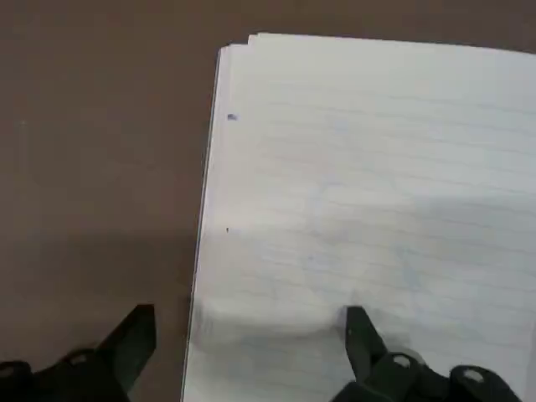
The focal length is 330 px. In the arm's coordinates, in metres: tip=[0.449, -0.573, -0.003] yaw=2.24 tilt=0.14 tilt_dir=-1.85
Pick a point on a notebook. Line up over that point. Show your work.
Notebook: pixel (371, 175)
Where the gripper would land: (252, 310)
Error right in the picture ~ 0.054 m
Error up in the picture ~ 0.064 m
Picture right, in the arm's axes = (cos(yaw), sin(yaw)) = (cos(2.24), sin(2.24)) = (-0.620, 0.784)
Picture up, in the arm's axes = (-sin(yaw), cos(yaw)) = (-0.784, -0.620)
Move = error right * picture right + error up * picture up = 0.054 * (-0.620, 0.784) + 0.064 * (-0.784, -0.620) = (-0.084, 0.003) m
Goal = tip + move = (0.449, -0.573) + (-0.084, 0.003) = (0.365, -0.570) m
Distance to move = sqrt((-0.084)**2 + 0.003**2) = 0.084 m
Lined up already (within 0.02 m)? 0.084 >= 0.02, so no
